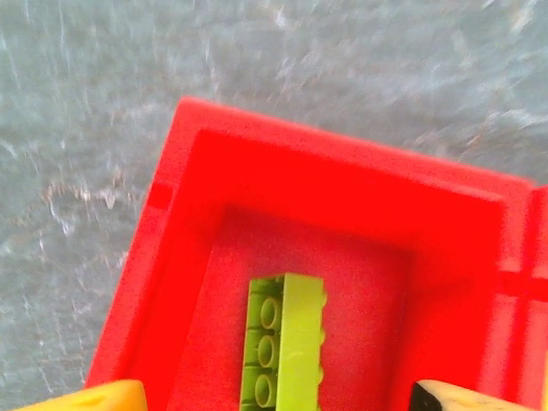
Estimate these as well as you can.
Prompt: Tell me which way the red tray at (451, 279) should move sideways to be centred in the frame.
Response: left

Prompt: Is the green brick at (283, 373) outside the sphere of radius 9.5 cm centered on the gripper fingertips? True or false?
Response: false

Prompt: On screen, is the red tray at (451, 279) positioned down or up compared with the green brick at (283, 373)?
Response: up

